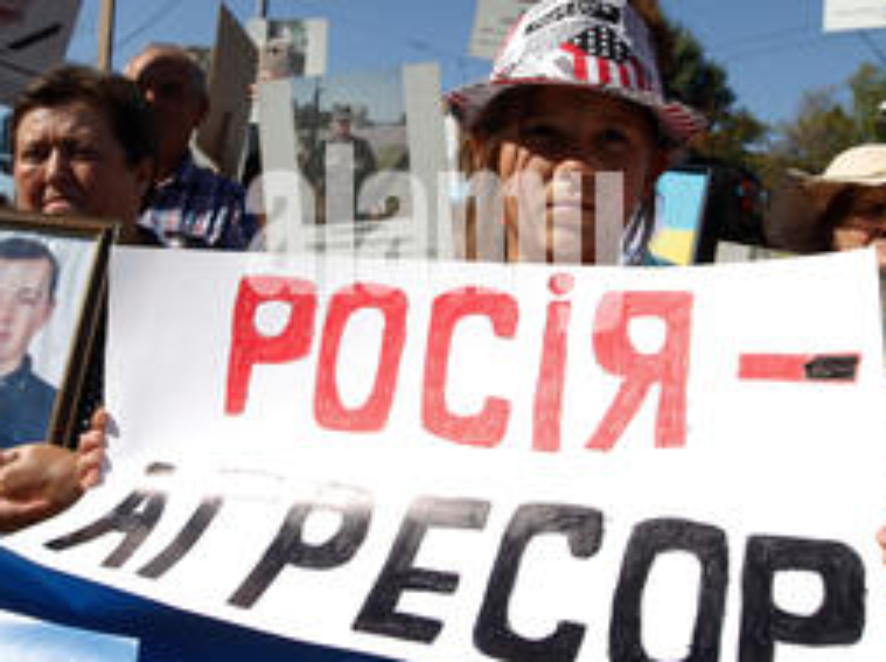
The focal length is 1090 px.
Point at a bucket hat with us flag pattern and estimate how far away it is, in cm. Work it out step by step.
Pixel: (579, 61)
Opposite edges: (443, 96), (695, 113)
Size in the image = sqrt((695 - 443)^2 + (113 - 96)^2) = 253 px
Real size ≈ 31.0 cm
Depth = focal length * real size / size in the image = 1090 * 31.0 / 253 = 133.6 cm
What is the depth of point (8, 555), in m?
1.051
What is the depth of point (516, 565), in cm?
96.9
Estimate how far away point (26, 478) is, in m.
1.184
